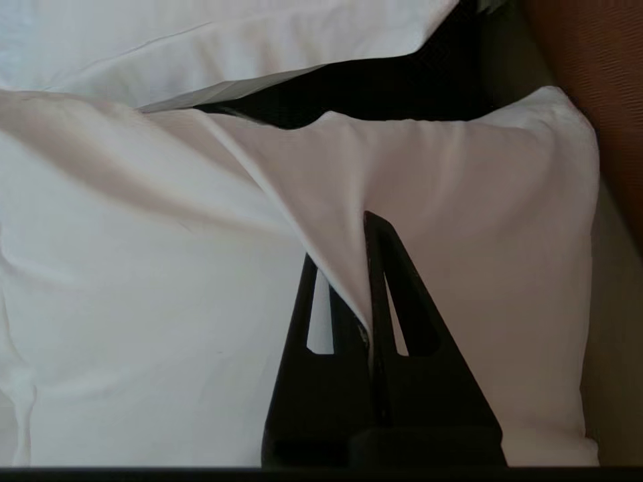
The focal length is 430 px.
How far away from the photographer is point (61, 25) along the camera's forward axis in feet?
1.39

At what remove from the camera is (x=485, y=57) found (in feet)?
1.82

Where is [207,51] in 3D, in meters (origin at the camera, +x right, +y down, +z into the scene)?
(-0.104, -0.174, 0.395)

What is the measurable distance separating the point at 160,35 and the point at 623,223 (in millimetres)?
442

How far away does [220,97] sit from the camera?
44.9cm

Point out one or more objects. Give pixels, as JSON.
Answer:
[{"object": "cloth", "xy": [429, 201]}]

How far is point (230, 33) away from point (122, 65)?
0.363 ft

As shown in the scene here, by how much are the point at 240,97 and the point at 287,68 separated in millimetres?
86

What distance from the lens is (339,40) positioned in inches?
14.85

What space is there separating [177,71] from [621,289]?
44.6cm

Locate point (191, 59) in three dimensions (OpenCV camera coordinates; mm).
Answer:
(-122, -169, 400)

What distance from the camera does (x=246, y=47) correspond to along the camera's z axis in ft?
1.28

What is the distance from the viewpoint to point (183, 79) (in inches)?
16.24

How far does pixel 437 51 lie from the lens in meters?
0.51

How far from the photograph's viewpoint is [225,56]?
1.300 feet
